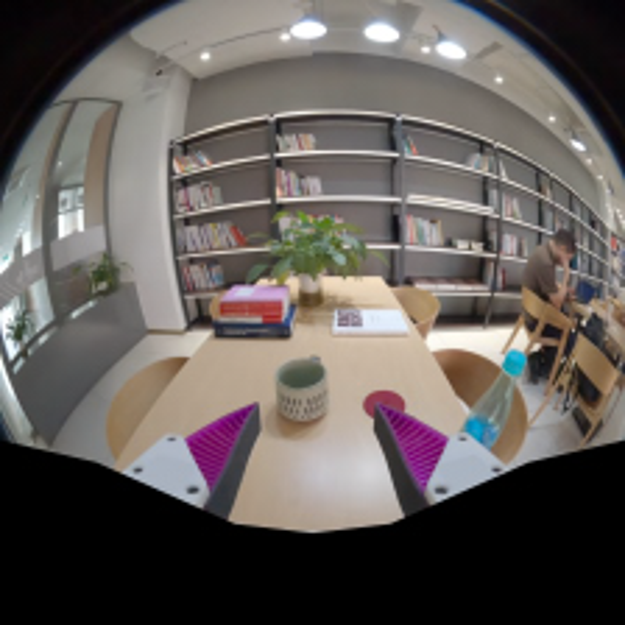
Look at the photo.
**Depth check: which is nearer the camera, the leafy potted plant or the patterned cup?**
the patterned cup

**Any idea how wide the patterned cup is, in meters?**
0.086 meters

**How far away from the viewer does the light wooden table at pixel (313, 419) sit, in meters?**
0.431 meters

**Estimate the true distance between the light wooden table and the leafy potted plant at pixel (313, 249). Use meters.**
0.532 meters

